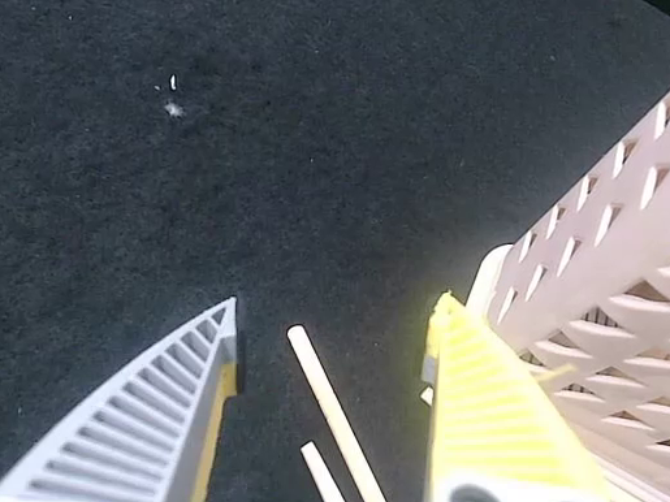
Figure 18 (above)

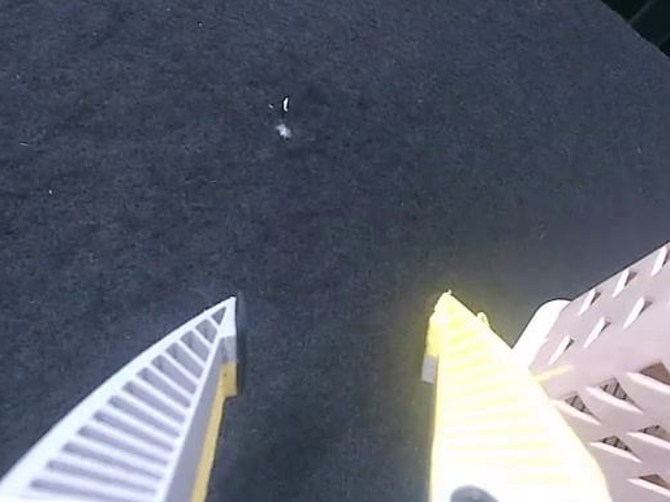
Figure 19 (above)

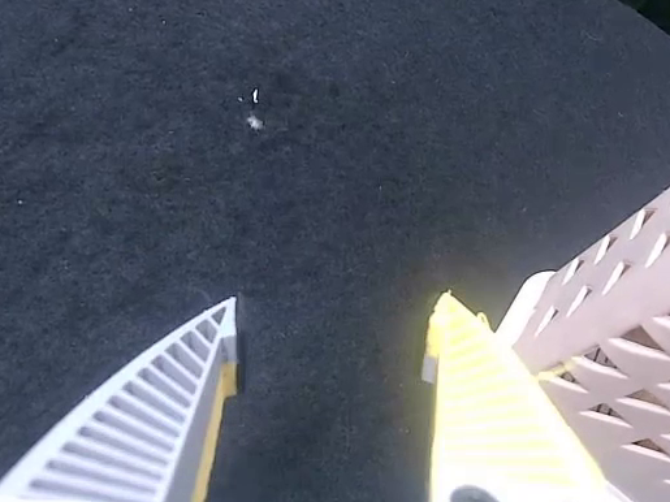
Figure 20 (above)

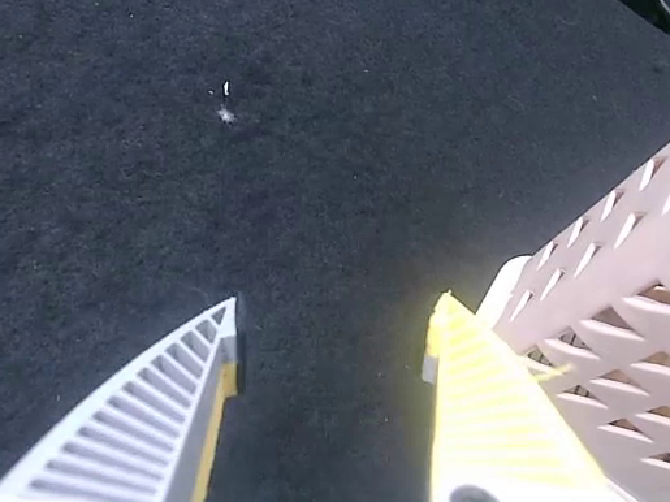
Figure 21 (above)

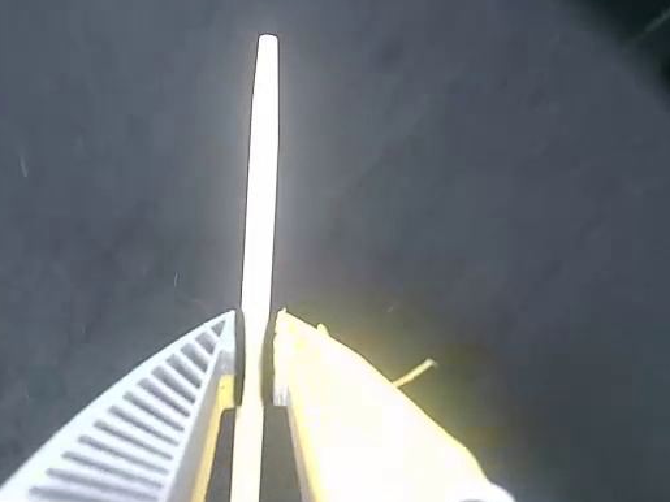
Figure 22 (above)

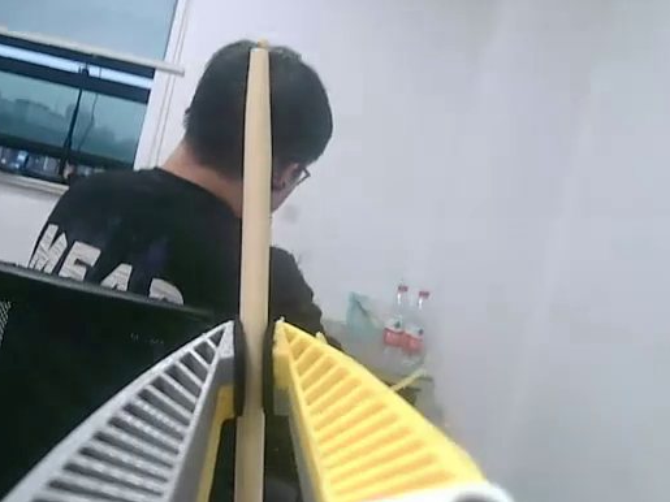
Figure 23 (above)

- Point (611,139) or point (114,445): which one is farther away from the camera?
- Point (611,139)
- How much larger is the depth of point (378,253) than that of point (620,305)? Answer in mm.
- 651 millimeters
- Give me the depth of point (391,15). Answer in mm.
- 2128 millimeters
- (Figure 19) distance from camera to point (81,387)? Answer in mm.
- 166 millimeters
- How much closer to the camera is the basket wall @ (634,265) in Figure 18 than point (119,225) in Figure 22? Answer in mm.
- 120 millimeters
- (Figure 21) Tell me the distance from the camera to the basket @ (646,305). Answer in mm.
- 135 millimeters
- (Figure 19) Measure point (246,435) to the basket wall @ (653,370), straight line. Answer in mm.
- 111 millimeters
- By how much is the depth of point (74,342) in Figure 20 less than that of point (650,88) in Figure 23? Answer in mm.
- 1349 millimeters
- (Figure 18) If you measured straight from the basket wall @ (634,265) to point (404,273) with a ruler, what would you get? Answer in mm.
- 96 millimeters
